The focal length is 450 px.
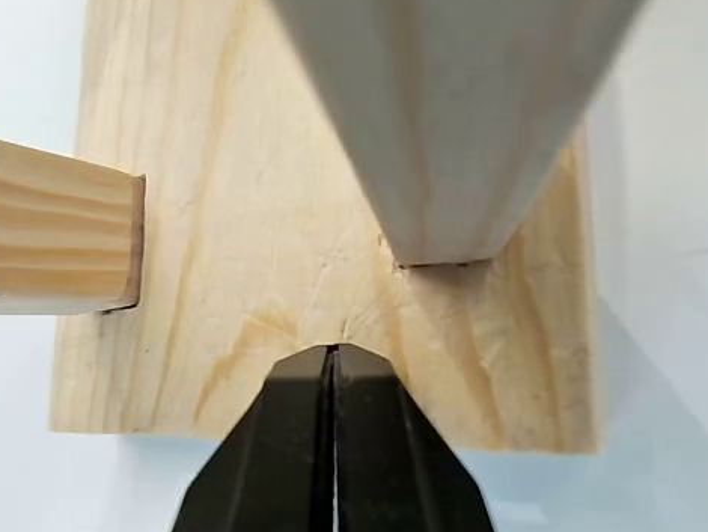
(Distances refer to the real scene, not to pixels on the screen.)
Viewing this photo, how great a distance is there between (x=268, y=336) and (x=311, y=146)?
0.158ft

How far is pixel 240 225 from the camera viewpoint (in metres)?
0.123

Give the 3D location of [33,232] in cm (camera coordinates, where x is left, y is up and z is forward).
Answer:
(8.5, 0.9, 12.0)

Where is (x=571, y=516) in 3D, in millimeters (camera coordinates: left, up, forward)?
(-47, -53, 94)

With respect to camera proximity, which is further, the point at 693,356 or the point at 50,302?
the point at 50,302

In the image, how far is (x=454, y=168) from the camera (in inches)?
2.26

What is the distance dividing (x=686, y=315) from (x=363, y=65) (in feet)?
0.300

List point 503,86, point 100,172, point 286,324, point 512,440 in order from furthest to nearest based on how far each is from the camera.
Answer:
point 100,172, point 286,324, point 512,440, point 503,86

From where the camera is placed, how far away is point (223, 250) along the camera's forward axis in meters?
0.125

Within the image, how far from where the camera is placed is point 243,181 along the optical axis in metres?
0.125

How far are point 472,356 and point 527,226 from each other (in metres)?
0.027

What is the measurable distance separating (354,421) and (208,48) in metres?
0.122

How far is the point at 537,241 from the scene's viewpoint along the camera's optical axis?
0.090 m

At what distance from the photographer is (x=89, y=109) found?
163 mm

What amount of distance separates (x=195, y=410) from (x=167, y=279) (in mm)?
40

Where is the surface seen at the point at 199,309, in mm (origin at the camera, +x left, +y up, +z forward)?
(44, -12, 127)

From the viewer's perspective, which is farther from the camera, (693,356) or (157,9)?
(157,9)

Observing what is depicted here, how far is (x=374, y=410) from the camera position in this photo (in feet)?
0.230

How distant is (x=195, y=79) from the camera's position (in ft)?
0.467

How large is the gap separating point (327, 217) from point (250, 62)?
2.10 inches

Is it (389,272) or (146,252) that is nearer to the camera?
(389,272)

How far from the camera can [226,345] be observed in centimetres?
12.0

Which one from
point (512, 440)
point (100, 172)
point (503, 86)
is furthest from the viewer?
point (100, 172)
